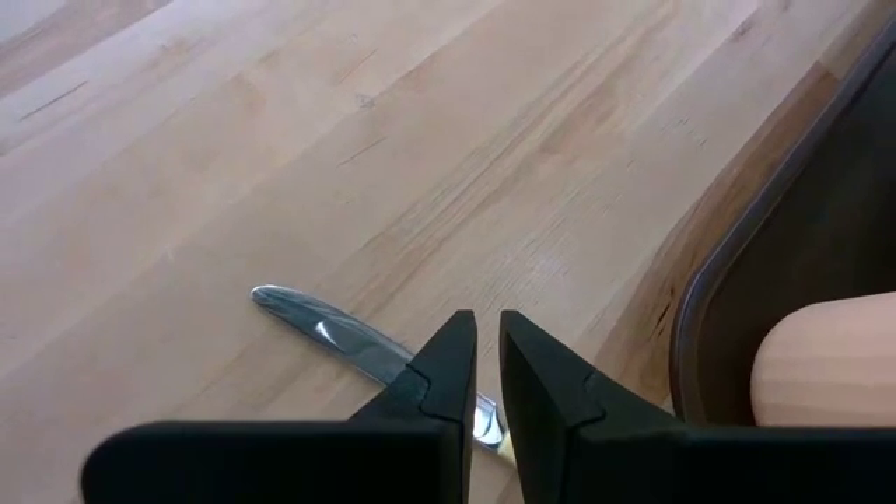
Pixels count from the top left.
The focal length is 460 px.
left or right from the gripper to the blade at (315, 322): left
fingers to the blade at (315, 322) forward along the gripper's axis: 5 cm
